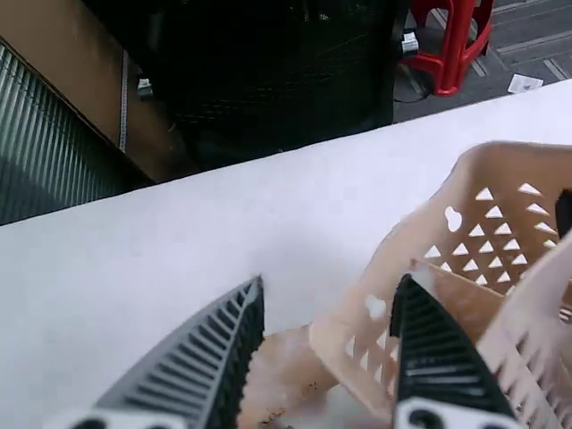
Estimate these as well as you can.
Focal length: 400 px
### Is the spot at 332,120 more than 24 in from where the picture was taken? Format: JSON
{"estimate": true}

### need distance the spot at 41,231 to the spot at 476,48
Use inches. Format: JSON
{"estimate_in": 54.9}

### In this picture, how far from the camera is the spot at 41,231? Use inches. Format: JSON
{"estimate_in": 18.6}

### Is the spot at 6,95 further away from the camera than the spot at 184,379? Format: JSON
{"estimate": true}

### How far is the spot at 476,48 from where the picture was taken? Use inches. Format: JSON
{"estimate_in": 53.2}

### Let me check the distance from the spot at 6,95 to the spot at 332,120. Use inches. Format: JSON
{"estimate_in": 26.8}

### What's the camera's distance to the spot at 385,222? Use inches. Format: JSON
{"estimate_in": 16.0}

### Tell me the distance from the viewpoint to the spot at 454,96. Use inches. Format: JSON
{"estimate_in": 55.1}

